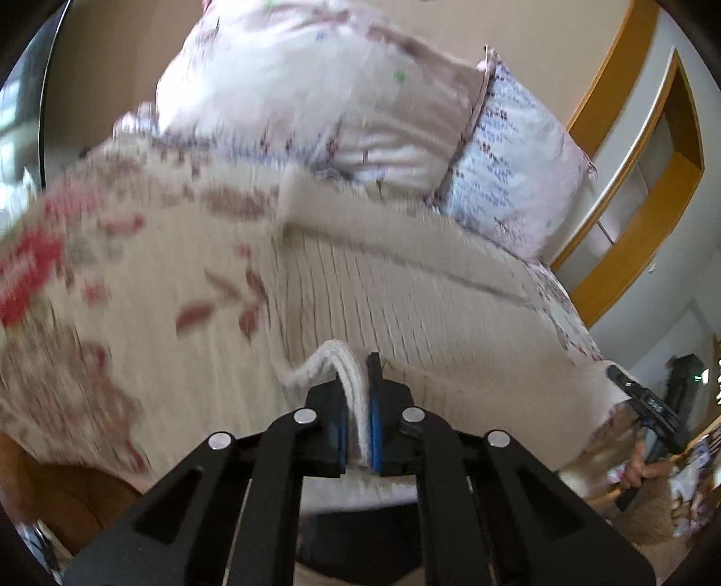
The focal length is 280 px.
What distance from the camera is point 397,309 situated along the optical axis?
0.262m

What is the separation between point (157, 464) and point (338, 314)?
0.173 metres

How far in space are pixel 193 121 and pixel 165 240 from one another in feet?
0.796

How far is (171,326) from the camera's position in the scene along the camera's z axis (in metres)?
0.155

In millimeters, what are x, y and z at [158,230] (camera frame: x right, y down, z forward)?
(-185, -60, 203)

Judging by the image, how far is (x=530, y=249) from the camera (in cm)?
61.9

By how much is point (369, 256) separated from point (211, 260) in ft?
0.545

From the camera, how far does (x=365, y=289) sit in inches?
10.32

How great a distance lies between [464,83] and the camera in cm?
37.3

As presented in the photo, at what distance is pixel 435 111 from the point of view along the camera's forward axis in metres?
0.383

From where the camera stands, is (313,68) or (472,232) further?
(472,232)

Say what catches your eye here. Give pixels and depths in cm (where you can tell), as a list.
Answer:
- ribbed cream garment (405, 288): 29.2 cm
- bed (90, 280)

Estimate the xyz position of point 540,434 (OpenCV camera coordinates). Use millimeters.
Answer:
(197, 151, 224)

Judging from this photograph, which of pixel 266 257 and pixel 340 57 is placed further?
pixel 340 57

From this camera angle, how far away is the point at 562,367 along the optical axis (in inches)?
14.00

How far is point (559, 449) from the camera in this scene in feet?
0.725

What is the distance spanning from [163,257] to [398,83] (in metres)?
0.392

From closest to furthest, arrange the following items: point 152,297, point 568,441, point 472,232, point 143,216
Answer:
1. point 152,297
2. point 143,216
3. point 568,441
4. point 472,232
